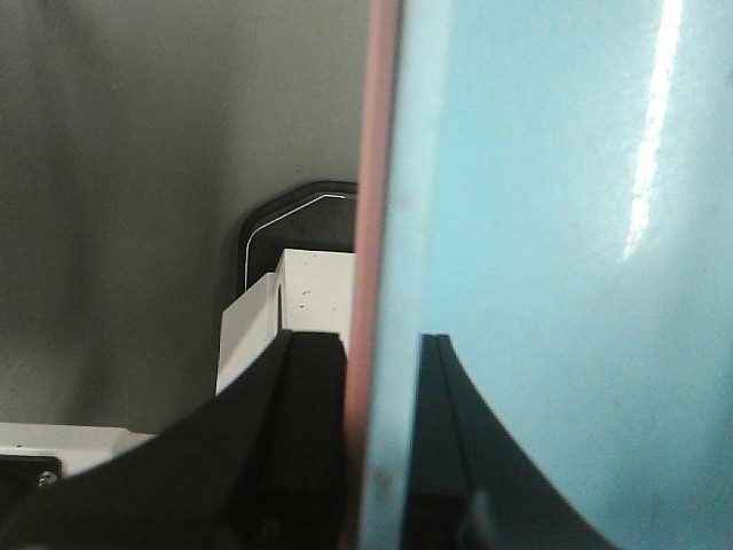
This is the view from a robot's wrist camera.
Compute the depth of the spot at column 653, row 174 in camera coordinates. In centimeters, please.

approximately 19.5 centimeters

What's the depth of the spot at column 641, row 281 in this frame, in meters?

approximately 0.202 meters

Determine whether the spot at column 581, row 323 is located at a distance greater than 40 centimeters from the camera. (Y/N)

N

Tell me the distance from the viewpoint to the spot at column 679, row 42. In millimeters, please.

approximately 186 millimeters

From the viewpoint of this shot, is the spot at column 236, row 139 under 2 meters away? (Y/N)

Y

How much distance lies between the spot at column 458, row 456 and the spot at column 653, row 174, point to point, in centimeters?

approximately 15.5 centimeters

